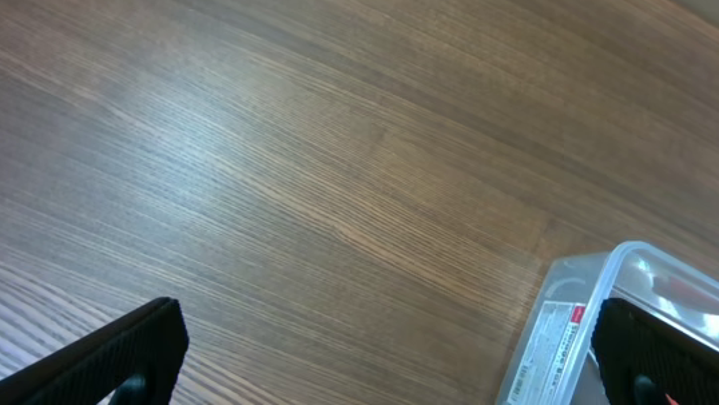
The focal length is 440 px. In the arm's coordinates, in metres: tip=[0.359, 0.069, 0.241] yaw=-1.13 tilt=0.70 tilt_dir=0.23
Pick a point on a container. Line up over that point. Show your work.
Container: pixel (563, 336)
Going straight down, the gripper lands at: (335, 282)
Offset right in the image ≈ 0.150 m
Offset up in the image ≈ -0.033 m
Image right, in the arm's axes = (cos(yaw), sin(yaw)) = (cos(-1.13), sin(-1.13)) = (0.427, -0.904)
Image up, in the arm's axes = (-sin(yaw), cos(yaw)) = (0.904, 0.427)
Move = offset right · image right + offset up · image up = 0.150 · (0.427, -0.904) + (-0.033) · (0.904, 0.427) = (0.034, -0.150) m
Goal = tip + move = (0.359, 0.069) + (0.034, -0.150) = (0.393, -0.081) m
Length of the move = √(0.034² + (-0.150)²) = 0.154 m
Already lined up (within 0.02 m)? 0.154 ≥ 0.02, so no
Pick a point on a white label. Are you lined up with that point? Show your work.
White label: pixel (540, 369)
Going straight down, the gripper lands at: (335, 282)
Offset right in the image ≈ 0.141 m
Offset up in the image ≈ -0.057 m
Image right, in the arm's axes = (cos(yaw), sin(yaw)) = (cos(-1.13), sin(-1.13)) = (0.427, -0.904)
Image up, in the arm's axes = (-sin(yaw), cos(yaw)) = (0.904, 0.427)
Move = offset right · image right + offset up · image up = 0.141 · (0.427, -0.904) + (-0.057) · (0.904, 0.427) = (0.009, -0.152) m
Goal = tip + move = (0.359, 0.069) + (0.009, -0.152) = (0.368, -0.083) m
Length of the move = √(0.009² + (-0.152)²) = 0.152 m
Lined up (within 0.02 m)? 0.152 ≥ 0.02, so no
